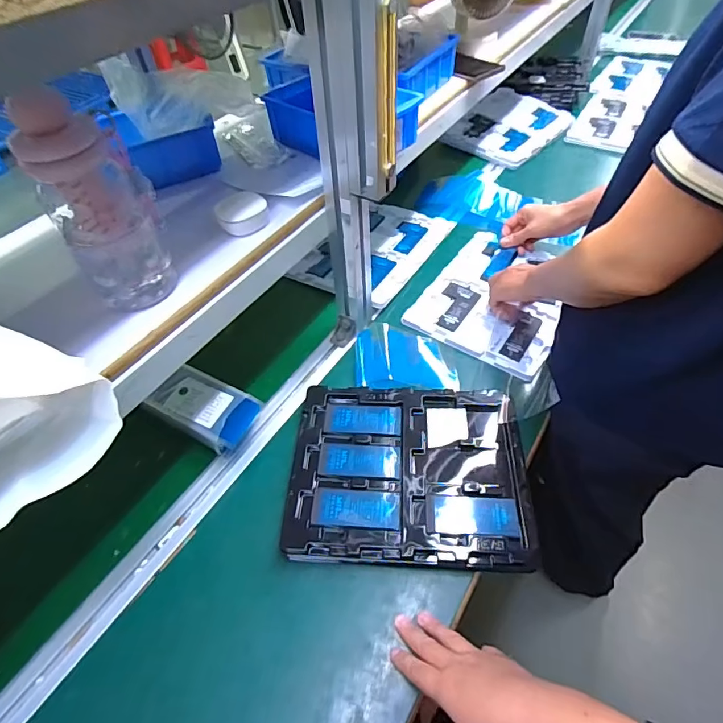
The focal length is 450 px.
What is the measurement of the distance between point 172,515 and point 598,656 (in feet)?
3.42

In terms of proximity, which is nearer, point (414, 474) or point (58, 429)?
point (58, 429)

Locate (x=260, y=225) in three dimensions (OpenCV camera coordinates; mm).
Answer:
(-120, -162, 531)

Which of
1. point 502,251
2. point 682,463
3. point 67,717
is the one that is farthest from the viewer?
point 502,251

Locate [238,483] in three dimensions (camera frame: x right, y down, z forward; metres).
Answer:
(-0.156, 0.154, 0.580)

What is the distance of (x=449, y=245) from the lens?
0.86 metres

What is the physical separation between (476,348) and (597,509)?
0.31 metres

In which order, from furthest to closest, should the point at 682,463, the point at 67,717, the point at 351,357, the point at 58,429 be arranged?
1. the point at 351,357
2. the point at 682,463
3. the point at 67,717
4. the point at 58,429

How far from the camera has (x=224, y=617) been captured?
0.48m

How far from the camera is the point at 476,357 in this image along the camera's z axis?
68.2cm

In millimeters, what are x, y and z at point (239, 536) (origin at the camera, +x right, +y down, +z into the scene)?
(-141, 201, 533)

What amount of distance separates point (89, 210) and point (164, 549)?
0.38m

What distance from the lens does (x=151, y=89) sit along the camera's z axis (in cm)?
62.2

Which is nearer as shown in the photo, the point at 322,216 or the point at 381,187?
the point at 381,187

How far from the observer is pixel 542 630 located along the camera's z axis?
109.5cm

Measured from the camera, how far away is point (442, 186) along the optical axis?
102.7 cm

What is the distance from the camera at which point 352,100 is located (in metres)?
0.45

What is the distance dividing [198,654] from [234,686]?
47 mm

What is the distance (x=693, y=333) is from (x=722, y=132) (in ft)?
0.69

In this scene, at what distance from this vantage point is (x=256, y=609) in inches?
18.84

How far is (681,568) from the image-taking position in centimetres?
141.1

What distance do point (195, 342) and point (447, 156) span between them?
2.946 feet

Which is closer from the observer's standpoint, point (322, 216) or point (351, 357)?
point (322, 216)
